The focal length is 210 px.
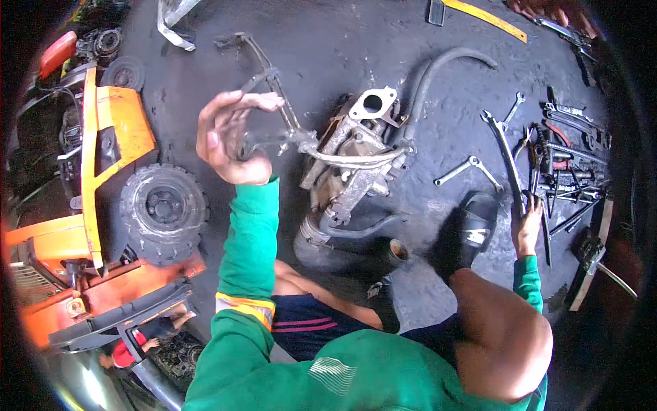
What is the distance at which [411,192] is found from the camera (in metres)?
0.557

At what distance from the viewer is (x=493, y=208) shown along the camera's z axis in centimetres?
44.1

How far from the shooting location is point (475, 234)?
45.5 cm

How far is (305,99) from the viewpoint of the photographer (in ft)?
1.917

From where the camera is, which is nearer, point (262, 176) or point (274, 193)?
point (262, 176)

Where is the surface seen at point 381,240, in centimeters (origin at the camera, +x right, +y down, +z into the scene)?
(15.8, 9.9, 59.6)

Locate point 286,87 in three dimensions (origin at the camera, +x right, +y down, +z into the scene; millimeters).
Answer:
(-130, -388, 603)

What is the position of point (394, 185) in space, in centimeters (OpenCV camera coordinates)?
(18.6, -5.8, 56.2)

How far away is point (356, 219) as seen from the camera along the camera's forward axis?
64.1cm

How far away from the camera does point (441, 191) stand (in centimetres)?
52.4

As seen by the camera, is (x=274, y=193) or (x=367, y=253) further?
(x=367, y=253)

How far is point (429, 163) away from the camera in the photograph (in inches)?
20.05

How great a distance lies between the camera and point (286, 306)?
43.5cm

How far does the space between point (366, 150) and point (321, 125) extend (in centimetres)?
24.4

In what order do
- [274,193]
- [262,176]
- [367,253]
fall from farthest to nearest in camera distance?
1. [367,253]
2. [274,193]
3. [262,176]

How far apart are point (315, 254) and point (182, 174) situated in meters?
0.828

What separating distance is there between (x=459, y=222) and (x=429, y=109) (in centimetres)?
30.9

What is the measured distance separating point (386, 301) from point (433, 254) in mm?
222

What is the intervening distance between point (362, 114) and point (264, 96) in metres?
0.263

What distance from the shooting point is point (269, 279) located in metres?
0.334

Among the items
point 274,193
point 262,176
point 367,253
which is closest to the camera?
point 262,176

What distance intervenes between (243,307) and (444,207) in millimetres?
545
